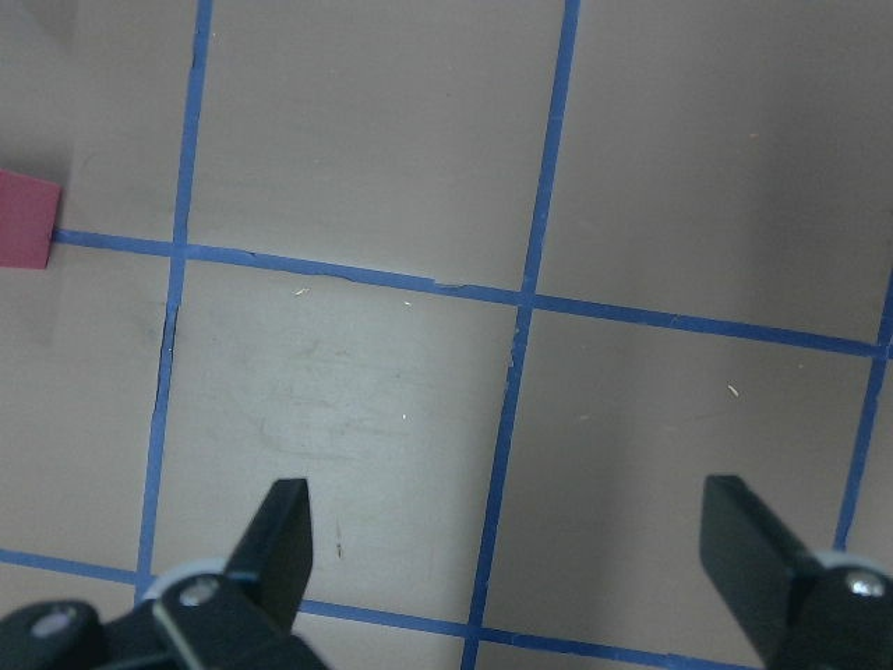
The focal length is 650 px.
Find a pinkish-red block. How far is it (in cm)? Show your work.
Pixel: (29, 201)
Opposite edges: (25, 266), (30, 177)
Size in the image = √((30 - 25)² + (266 - 177)²) = 89 px
True size ≈ 5.8 cm
Distance from the camera = focal length · true size / size in the image = 650 · 5.8 / 89 = 42.4 cm
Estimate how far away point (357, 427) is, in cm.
45.2
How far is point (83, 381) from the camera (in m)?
0.46
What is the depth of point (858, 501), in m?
0.45
